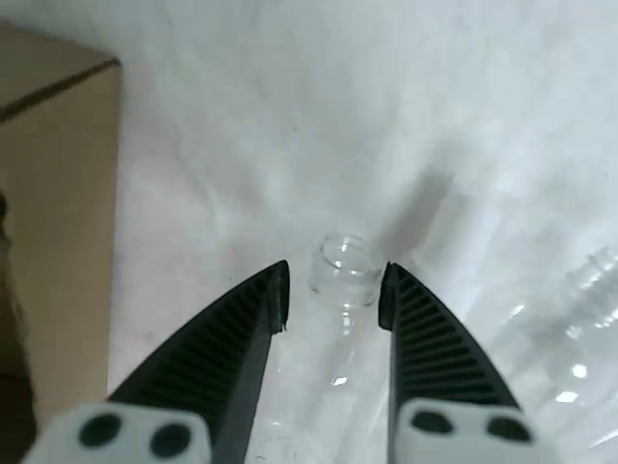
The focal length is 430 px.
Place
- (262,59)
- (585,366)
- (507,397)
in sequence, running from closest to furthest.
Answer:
(507,397)
(262,59)
(585,366)

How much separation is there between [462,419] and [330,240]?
7.7 centimetres

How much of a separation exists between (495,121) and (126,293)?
137mm

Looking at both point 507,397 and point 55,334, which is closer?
point 507,397

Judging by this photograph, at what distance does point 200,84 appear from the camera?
0.400 feet

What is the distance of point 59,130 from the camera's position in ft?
0.320

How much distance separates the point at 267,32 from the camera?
0.375ft

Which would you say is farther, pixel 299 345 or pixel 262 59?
pixel 299 345

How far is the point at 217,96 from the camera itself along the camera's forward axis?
0.404 feet

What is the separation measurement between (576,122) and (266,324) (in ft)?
0.337

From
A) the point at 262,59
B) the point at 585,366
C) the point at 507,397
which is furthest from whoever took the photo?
the point at 585,366

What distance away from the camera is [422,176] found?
132 mm

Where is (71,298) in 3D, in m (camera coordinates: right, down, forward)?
(-0.072, 0.019, 0.128)

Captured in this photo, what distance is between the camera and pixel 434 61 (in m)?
0.116

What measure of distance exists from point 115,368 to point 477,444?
0.158 m

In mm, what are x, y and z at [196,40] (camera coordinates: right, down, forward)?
(-32, -51, 116)

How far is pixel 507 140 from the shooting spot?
0.411 ft

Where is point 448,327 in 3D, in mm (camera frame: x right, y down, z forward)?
(31, 23, 105)

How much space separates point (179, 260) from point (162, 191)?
2.6 centimetres

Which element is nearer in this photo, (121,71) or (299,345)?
(121,71)

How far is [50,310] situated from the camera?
4.56 inches

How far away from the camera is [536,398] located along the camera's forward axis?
17.7 cm

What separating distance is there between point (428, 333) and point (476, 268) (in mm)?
54
